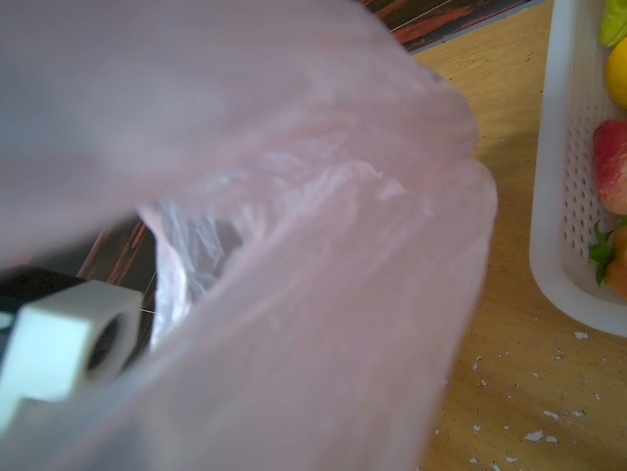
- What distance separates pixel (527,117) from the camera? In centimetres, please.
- 29 cm
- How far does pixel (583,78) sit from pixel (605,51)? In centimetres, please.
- 6 cm
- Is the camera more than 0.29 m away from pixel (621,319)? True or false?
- false
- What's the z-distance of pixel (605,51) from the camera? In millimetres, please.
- 214 mm
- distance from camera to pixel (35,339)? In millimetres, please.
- 83 mm
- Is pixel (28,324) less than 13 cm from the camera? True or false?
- true
